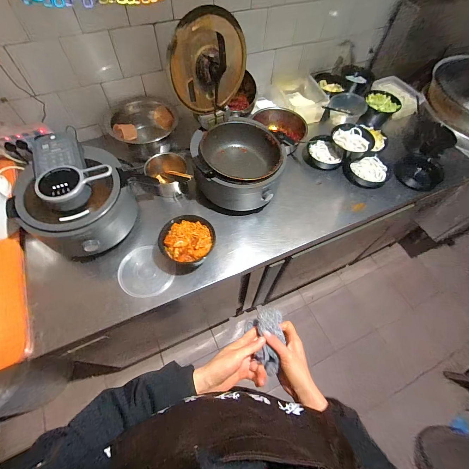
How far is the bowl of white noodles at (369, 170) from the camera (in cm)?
104.5
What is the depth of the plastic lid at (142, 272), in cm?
80.2
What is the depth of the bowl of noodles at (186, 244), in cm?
81.1
